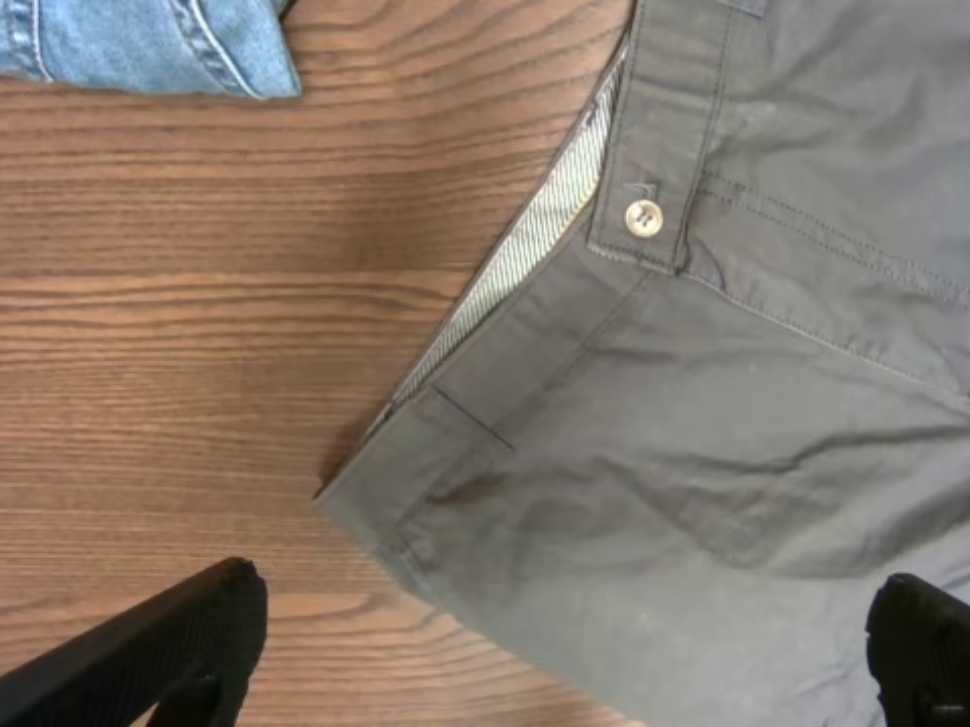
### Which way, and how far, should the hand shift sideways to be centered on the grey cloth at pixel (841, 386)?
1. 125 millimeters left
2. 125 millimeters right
2. 125 millimeters right

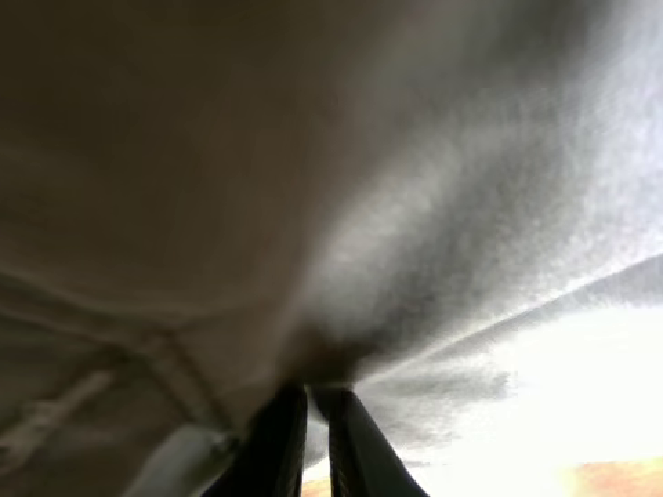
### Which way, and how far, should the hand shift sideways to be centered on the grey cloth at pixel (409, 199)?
16 millimeters right

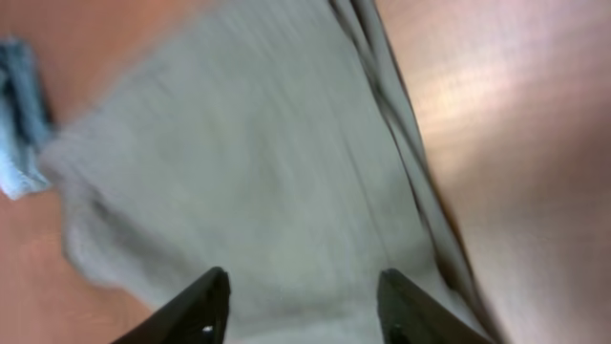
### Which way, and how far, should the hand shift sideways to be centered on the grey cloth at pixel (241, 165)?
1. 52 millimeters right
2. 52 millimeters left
2. 52 millimeters left

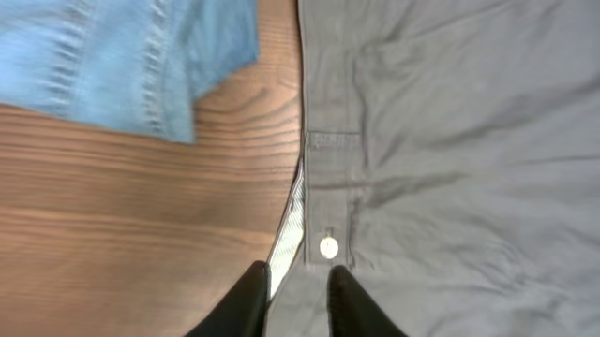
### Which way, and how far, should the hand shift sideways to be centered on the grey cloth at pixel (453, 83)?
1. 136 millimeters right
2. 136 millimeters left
1. 136 millimeters right

